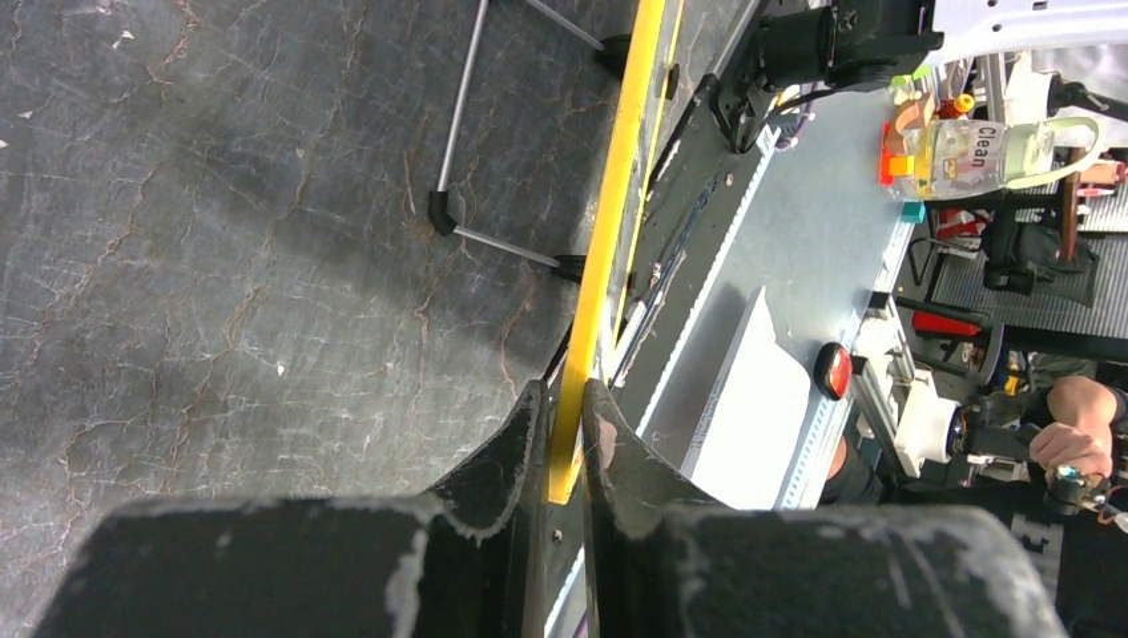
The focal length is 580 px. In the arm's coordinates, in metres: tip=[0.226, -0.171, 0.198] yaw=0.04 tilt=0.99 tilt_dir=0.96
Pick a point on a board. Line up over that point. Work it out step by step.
Board: pixel (589, 358)
Spot straight below the gripper: (308, 316)
Gap right in the image ≈ -0.004 m
Gap up in the image ≈ 0.011 m, after correcting for the viewing angle (in raw pixels, the point is below the landing spot)
Image right, in the arm's axes = (cos(yaw), sin(yaw)) = (cos(0.04), sin(0.04)) = (0.999, 0.040)
Image up, in the arm's axes = (-sin(yaw), cos(yaw)) = (-0.040, 0.999)
Move = gap right × image right + gap up × image up = -0.004 × (0.999, 0.040) + 0.011 × (-0.040, 0.999) = (-0.004, 0.011) m
Target = tip + move = (0.226, -0.171) + (-0.004, 0.011) = (0.222, -0.160) m
Distance to move = √((-0.004)² + 0.011²) = 0.012 m
Already lined up (within 0.02 m)? 0.012 < 0.02, so yes
